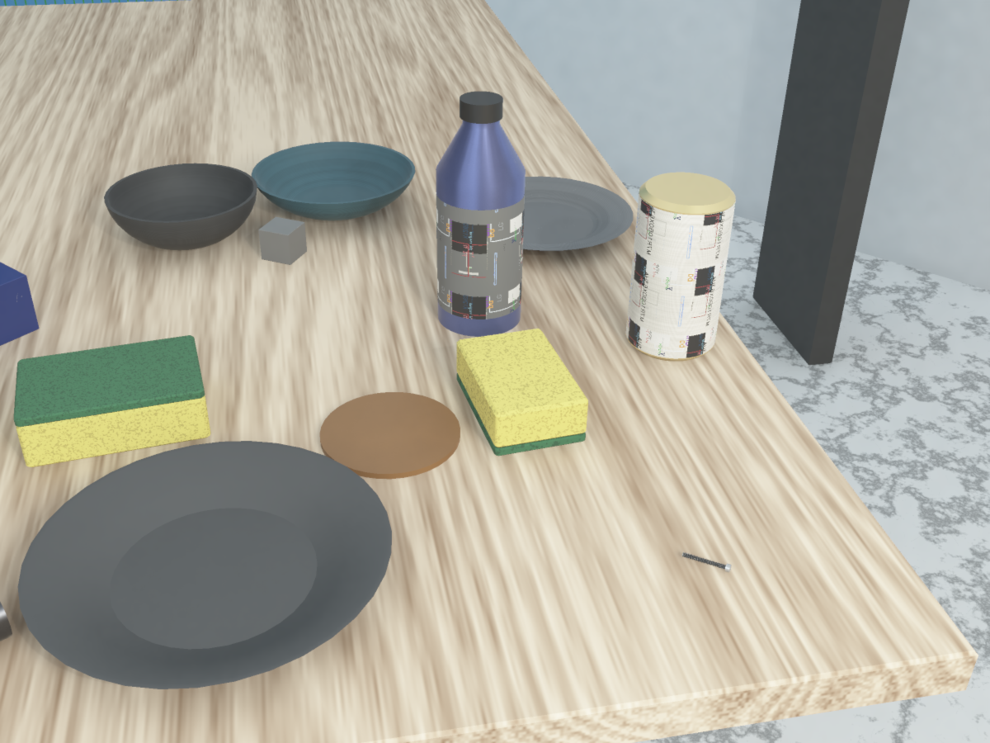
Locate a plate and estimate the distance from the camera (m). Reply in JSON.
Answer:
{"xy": [205, 565], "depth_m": 0.597}

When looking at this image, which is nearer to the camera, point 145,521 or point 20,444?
point 145,521

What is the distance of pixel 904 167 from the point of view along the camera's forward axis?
2.905 metres

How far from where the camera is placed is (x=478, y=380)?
706 millimetres

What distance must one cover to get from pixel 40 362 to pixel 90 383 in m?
0.047

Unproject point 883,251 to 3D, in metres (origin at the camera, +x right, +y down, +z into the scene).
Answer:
(1.084, -0.335, 3.042)

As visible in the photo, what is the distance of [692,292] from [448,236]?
0.582ft

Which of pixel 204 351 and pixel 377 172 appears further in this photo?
pixel 377 172

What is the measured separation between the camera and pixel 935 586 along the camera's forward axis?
6.392 feet

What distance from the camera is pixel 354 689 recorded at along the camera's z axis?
1.740 ft

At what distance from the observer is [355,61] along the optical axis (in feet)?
4.552

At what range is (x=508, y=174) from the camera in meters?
0.757

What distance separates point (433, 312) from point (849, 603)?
391mm

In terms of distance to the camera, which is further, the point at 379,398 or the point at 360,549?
the point at 379,398

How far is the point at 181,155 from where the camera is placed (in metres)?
1.109

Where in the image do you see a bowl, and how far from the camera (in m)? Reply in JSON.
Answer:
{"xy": [333, 179], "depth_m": 1.046}

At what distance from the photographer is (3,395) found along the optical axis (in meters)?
0.739

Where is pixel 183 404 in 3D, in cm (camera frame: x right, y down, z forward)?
(-19.5, 2.0, 68.2)

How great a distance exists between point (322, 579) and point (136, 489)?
0.132 metres
